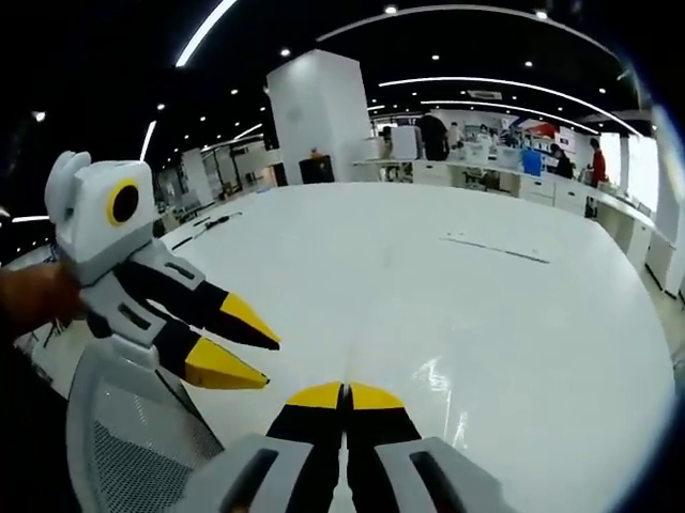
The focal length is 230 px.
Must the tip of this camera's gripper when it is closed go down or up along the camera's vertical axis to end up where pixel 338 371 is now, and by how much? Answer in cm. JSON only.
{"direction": "down", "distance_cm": 6.1}

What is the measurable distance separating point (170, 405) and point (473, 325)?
1.480ft

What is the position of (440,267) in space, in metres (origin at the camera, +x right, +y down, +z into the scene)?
(0.191, -0.018, 0.415)

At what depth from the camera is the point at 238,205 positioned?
137.2cm

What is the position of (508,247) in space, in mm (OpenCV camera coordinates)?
(400, -71, 438)

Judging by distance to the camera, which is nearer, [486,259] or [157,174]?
[486,259]

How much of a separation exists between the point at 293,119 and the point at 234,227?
1903 mm

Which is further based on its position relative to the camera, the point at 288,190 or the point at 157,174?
the point at 157,174

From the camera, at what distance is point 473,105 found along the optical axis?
311.4 cm

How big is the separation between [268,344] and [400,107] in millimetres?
5331

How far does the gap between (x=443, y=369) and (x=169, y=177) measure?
6.434 metres

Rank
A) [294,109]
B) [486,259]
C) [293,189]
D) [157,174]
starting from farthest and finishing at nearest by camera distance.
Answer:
1. [157,174]
2. [294,109]
3. [293,189]
4. [486,259]

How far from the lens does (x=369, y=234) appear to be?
595 mm

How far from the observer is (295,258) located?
54.1 cm

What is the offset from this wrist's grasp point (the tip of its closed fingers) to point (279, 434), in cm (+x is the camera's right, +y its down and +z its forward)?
(-3.2, -0.3, -6.7)

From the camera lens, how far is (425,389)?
0.728ft

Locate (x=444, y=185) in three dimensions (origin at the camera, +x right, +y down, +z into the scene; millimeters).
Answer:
(933, -832, 1806)

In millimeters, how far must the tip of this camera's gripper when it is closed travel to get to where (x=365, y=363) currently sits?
152

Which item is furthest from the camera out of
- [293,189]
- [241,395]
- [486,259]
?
[293,189]

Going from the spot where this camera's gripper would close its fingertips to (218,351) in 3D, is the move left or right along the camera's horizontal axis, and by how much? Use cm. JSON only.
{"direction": "left", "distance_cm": 8.3}

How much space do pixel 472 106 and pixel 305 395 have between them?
5475mm

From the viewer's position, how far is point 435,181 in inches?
72.21

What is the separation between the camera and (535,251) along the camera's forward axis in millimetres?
404

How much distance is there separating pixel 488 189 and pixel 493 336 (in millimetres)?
3185

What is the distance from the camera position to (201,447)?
18.1 cm

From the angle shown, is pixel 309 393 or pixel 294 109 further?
pixel 294 109

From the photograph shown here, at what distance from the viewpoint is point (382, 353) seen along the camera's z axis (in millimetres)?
278
